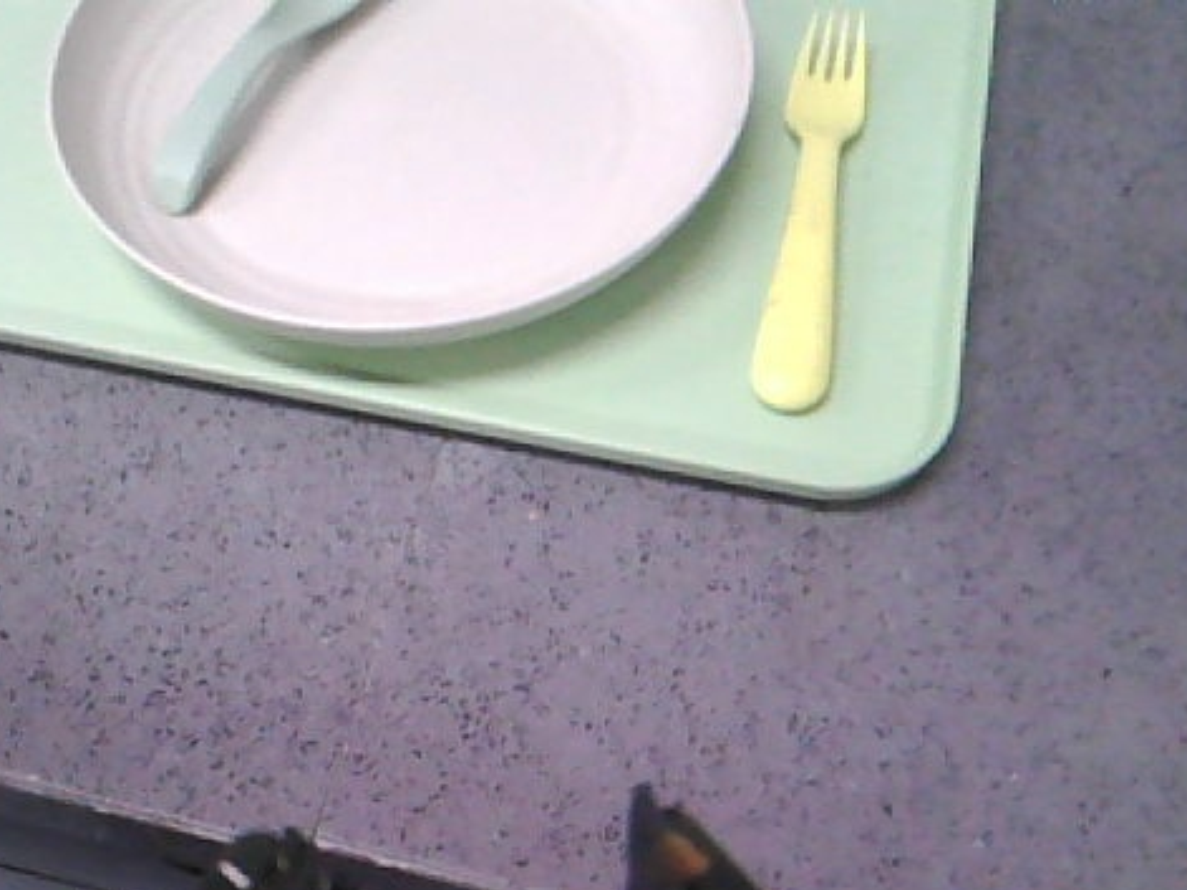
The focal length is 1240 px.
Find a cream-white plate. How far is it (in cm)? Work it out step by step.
Location: (452, 165)
Edges: (66, 171), (716, 171)
Size in the image = 716 - 66 = 650 px
Actual size ≈ 19.8 cm
Distance = focal length * actual size / size in the image = 1240 * 19.8 / 650 = 37.8 cm
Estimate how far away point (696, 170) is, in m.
0.39
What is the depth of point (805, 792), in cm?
30.8
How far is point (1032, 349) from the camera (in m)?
0.37
